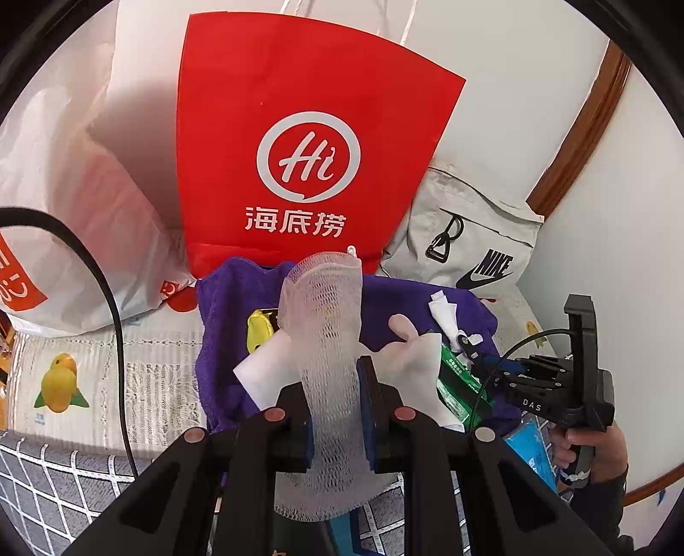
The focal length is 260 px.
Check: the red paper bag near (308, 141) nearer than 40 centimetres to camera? Yes
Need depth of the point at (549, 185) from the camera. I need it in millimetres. 446 millimetres
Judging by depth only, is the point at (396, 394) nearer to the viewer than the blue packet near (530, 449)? Yes
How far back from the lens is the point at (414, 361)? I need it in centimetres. 19.1 centimetres
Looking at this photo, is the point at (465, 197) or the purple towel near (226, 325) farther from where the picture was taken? The point at (465, 197)
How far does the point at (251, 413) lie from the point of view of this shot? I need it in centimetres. 19.6 centimetres
